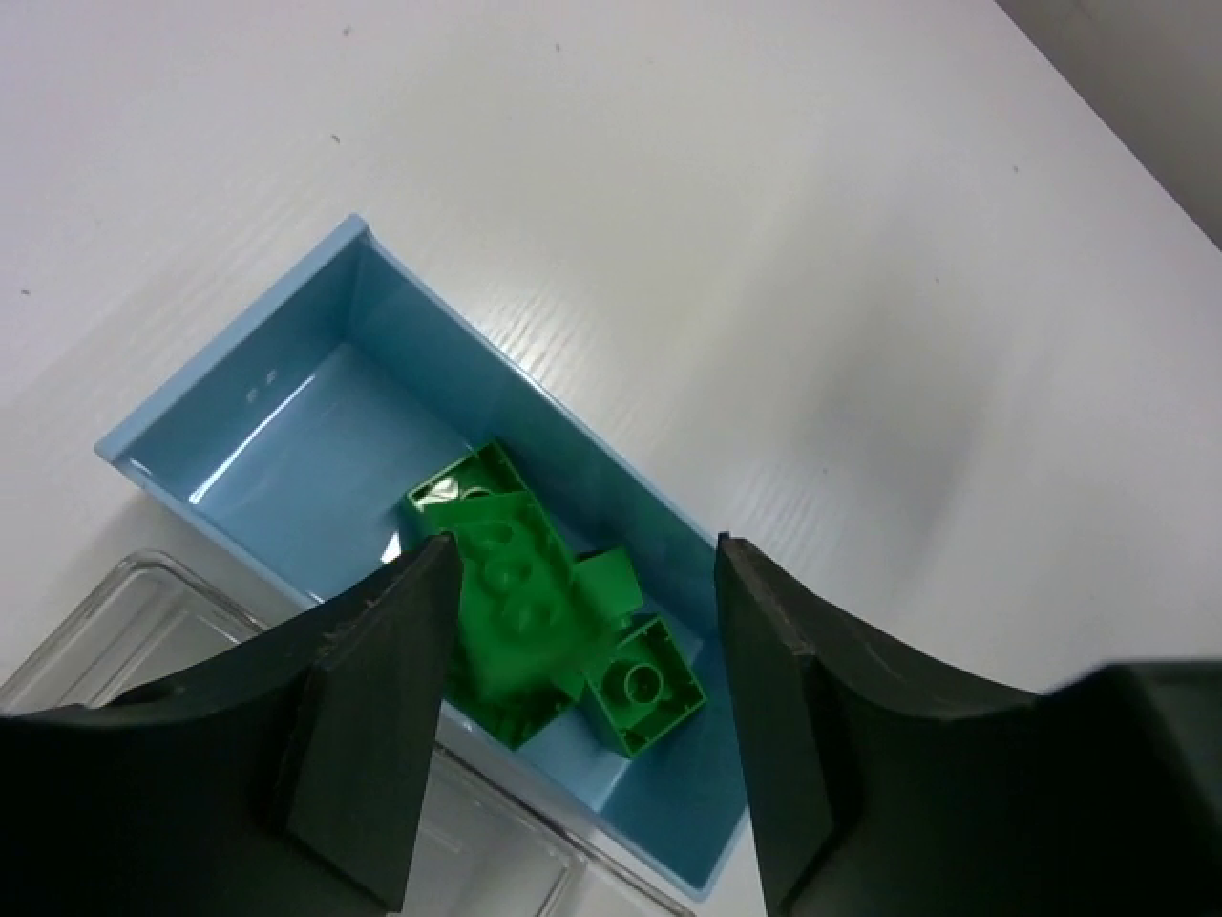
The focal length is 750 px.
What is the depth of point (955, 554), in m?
0.323
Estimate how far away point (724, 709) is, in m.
0.226
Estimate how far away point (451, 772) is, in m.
0.227
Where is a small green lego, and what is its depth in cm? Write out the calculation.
Location: (642, 686)
Edges: (591, 725), (681, 658)
Span in pixels = sqrt((681 - 591)^2 + (725 - 658)^2) = 112 px
True span: about 3.5 cm
Distance from the camera = focal length * true span / span in pixels = 750 * 3.5 / 112 = 23.4 cm
